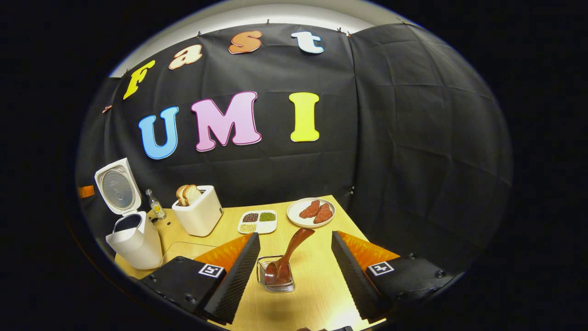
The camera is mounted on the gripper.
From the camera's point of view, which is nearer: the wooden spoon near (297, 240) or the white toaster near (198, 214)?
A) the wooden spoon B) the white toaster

A

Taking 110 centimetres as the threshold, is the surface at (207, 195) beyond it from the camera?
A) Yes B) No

B

